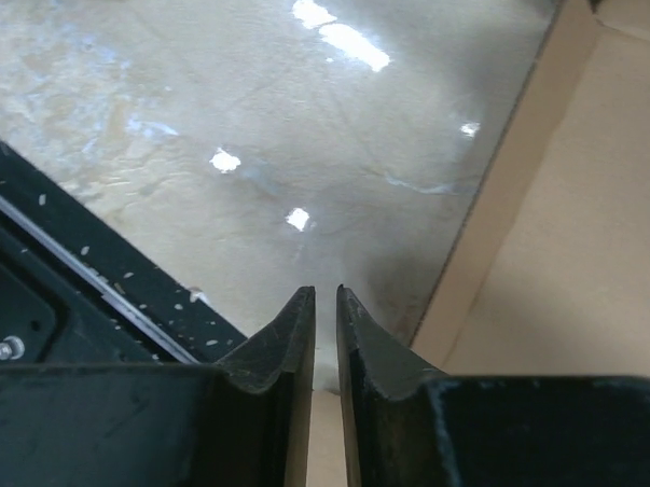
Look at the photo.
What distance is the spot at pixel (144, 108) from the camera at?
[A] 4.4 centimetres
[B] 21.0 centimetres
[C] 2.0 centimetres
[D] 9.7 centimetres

B

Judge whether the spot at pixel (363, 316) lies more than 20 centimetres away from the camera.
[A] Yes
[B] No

B

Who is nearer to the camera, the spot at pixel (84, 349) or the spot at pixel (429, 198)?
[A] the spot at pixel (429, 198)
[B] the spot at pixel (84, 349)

A

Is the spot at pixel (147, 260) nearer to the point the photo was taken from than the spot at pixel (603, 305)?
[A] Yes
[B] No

B

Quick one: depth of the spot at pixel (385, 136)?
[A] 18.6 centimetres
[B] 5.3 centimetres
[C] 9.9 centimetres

A

